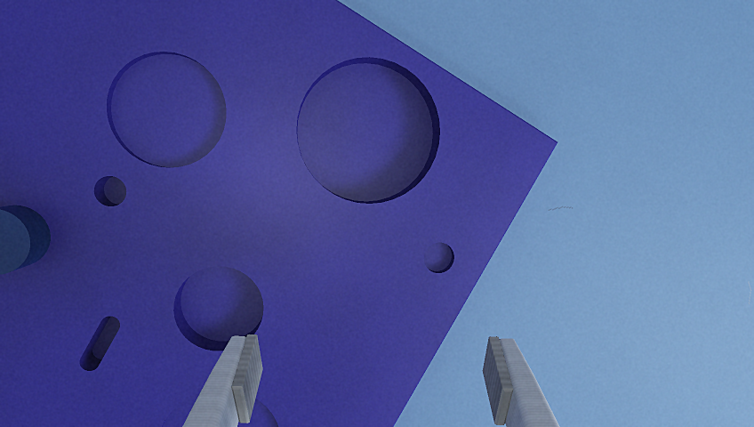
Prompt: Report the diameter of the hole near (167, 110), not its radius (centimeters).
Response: around 3.4 cm

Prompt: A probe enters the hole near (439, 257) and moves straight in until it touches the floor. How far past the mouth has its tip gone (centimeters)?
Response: around 0.3 cm

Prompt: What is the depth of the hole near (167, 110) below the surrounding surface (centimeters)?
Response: around 0.3 cm

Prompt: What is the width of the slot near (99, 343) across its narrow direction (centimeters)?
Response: around 0.6 cm

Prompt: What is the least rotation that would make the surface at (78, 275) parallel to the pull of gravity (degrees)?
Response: around 90°

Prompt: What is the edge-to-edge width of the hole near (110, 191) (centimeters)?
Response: around 0.9 cm

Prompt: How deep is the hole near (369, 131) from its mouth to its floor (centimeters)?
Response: around 1.0 cm

